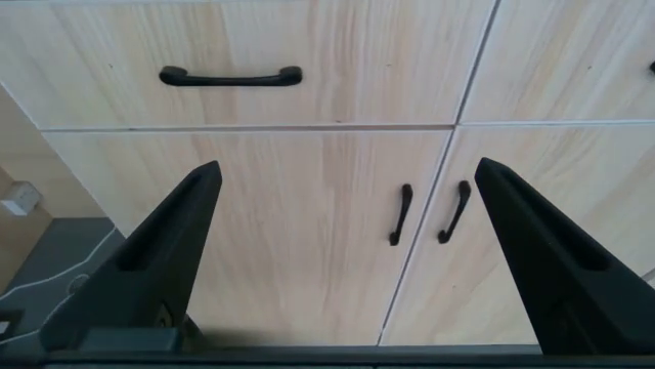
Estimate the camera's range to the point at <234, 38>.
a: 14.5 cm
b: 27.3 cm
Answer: b
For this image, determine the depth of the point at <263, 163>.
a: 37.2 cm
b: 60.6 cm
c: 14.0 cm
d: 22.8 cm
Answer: a
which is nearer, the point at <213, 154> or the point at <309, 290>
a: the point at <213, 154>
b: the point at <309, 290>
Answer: a
